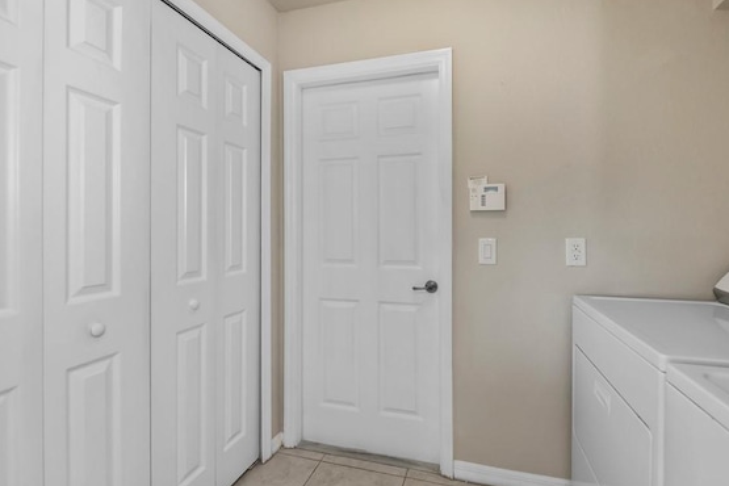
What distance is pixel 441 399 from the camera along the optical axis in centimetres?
184

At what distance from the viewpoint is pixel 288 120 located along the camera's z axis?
206 cm

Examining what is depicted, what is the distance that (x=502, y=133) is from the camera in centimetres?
170

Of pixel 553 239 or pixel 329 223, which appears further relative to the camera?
pixel 329 223

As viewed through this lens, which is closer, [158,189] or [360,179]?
[158,189]

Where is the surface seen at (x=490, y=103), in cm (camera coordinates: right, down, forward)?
(63, -69, 172)

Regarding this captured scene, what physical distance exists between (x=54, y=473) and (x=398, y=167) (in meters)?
1.74

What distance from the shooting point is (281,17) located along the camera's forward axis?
2.11 m

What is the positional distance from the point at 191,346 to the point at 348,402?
3.16ft

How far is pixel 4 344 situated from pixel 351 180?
1481mm

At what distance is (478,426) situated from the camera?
1788 millimetres

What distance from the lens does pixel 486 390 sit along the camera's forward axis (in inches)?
69.6

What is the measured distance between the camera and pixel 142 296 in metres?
1.33

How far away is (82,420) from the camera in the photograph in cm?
115

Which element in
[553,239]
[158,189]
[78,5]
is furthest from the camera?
[553,239]

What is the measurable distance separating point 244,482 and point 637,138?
97.1 inches

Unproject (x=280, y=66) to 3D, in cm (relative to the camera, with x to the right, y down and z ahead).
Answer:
(-48, -104, 211)

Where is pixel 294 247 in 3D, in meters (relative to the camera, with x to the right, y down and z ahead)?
(-0.39, 0.02, 2.08)

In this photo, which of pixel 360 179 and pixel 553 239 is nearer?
pixel 553 239

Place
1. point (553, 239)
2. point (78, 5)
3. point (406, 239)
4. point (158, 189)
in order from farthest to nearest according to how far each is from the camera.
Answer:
point (406, 239)
point (553, 239)
point (158, 189)
point (78, 5)

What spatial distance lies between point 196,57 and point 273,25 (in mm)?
729

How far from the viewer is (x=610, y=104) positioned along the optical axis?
155 centimetres

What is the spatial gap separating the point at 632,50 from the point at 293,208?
5.98ft
